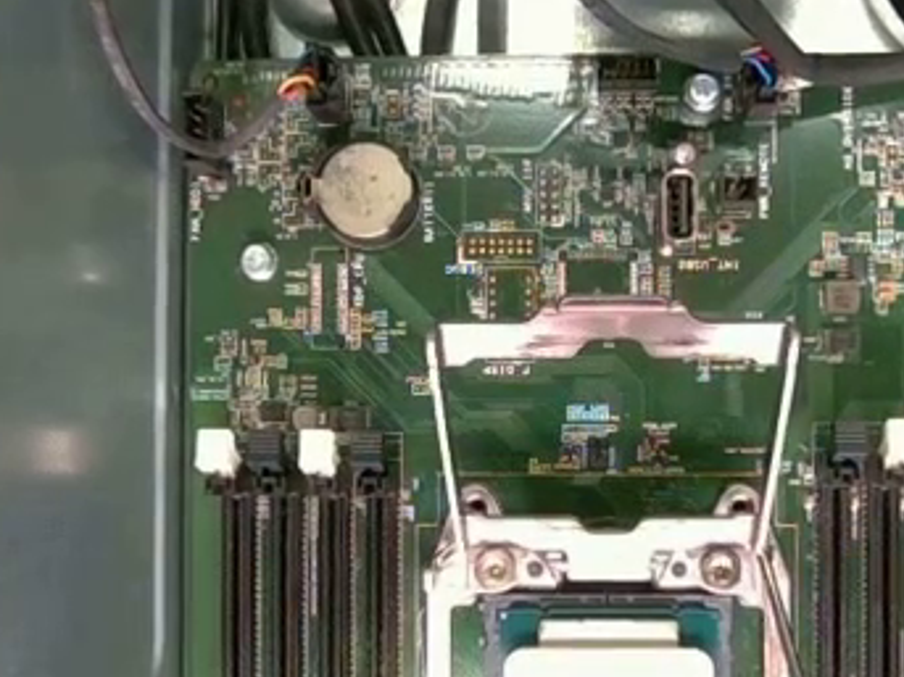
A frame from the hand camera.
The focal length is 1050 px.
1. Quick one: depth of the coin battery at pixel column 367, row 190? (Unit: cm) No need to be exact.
22 cm
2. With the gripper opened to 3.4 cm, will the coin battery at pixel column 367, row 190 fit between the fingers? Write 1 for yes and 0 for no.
1
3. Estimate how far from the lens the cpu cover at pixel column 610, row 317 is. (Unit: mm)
219 mm
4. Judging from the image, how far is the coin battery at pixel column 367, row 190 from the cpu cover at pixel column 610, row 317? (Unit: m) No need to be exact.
0.06 m
